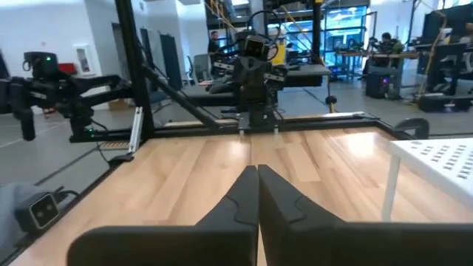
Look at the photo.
the white perforated stand at pixel (439, 158) lateral offset from jaws	19.1cm right
axial distance tip to the white perforated stand at pixel (439, 158)	11.6cm
